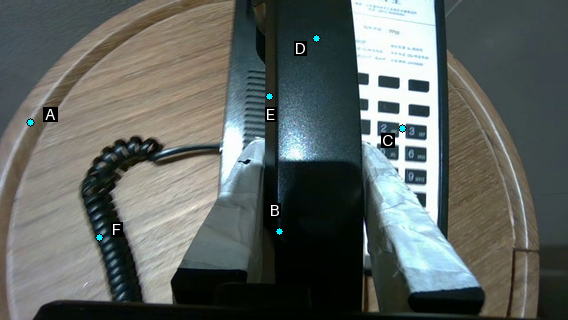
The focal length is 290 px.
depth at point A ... 20.3cm
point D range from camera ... 10.4cm
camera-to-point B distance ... 8.9cm
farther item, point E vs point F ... Point F
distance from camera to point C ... 19.8cm
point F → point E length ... 15.5cm
